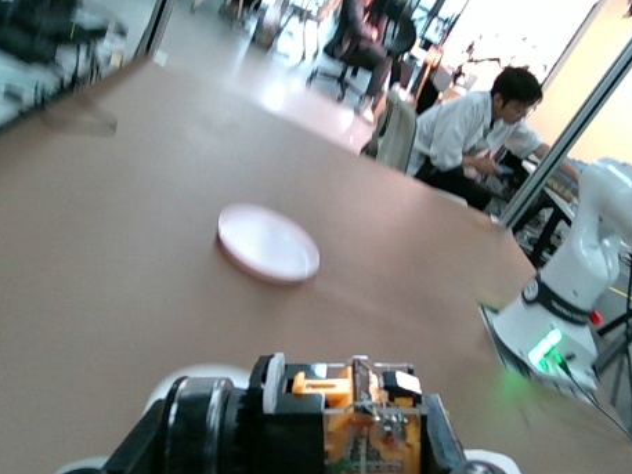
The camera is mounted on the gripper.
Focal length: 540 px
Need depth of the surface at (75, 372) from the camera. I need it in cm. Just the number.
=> 57.0
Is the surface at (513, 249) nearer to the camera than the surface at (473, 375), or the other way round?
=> surface at (473, 375)
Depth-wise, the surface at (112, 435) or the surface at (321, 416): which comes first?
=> surface at (321, 416)
